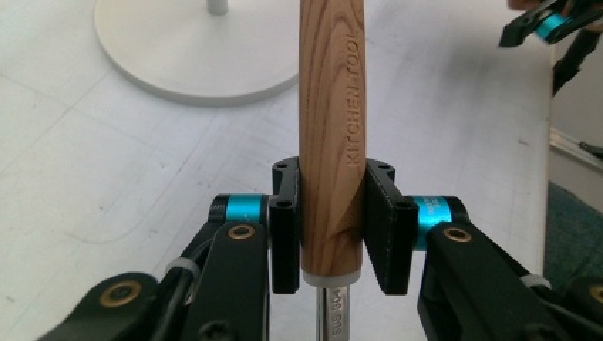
measured distance the surface at (195, 30) to the surface at (151, 54) (millimetres): 46
distance the surface at (36, 228) to the surface at (468, 76) (millimetres): 382
the surface at (151, 54) depth (from camera) (millimetres): 255
depth to the surface at (489, 162) (millimetres): 267
which farther the surface at (36, 228) or the surface at (559, 145): surface at (559, 145)
